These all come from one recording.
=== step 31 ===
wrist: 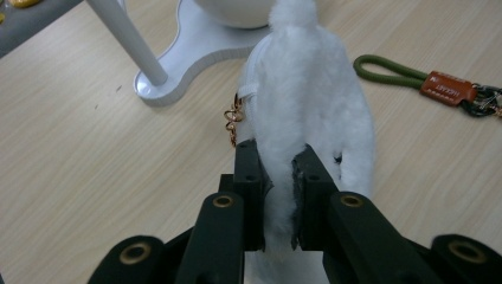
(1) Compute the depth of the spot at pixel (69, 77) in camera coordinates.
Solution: 32.3cm
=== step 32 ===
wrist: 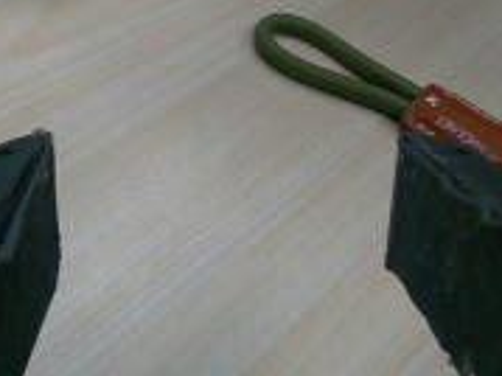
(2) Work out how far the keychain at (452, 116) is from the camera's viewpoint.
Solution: 21.9cm
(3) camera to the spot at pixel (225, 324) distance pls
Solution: 16.9cm
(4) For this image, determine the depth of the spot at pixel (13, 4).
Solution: 21.8cm
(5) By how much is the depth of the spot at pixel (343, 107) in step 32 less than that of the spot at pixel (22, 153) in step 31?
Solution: 5.8cm
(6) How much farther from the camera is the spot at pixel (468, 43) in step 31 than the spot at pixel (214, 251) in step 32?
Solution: 6.3cm
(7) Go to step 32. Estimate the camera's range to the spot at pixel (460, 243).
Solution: 8.5cm
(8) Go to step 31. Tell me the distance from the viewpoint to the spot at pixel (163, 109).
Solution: 27.4cm
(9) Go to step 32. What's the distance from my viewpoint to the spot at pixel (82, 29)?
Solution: 21.9cm
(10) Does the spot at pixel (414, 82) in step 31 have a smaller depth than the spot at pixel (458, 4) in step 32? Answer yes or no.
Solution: Yes
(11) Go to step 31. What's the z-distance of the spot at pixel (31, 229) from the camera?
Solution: 24.2cm
